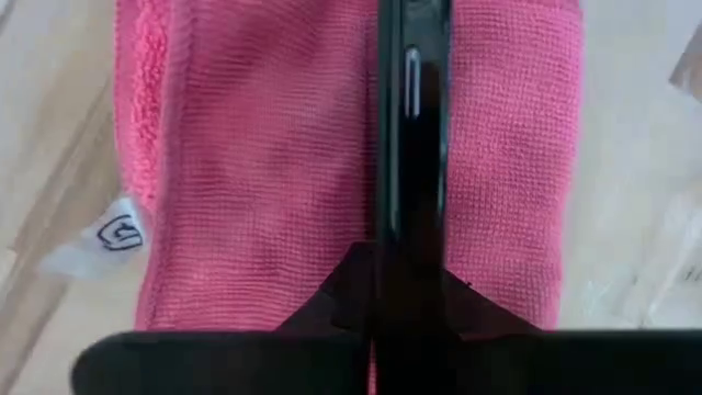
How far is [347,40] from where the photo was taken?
0.355 ft

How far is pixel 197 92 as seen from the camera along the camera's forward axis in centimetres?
10.8

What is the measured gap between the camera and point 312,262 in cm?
11.0

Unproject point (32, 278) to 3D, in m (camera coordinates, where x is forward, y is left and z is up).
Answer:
(0.122, 0.112, -0.026)

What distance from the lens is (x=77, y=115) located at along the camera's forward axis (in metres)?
0.117

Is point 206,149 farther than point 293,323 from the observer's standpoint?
Yes

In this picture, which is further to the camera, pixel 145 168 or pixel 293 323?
pixel 145 168

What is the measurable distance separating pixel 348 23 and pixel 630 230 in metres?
0.129

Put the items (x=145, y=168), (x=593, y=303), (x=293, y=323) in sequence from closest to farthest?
1. (x=293, y=323)
2. (x=145, y=168)
3. (x=593, y=303)

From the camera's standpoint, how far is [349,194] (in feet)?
0.361

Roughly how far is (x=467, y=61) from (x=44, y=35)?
136mm

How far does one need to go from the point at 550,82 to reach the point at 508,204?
0.041 meters

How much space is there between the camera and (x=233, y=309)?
0.364ft

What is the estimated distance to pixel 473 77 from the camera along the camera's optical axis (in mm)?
110

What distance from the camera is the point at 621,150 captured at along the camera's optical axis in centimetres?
13.1

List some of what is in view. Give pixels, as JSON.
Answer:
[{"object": "button", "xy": [411, 81]}, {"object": "black phone", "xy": [411, 131]}]

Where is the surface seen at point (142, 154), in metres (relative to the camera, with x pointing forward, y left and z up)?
(0.108, 0.065, 0.015)

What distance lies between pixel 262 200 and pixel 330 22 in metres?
0.059
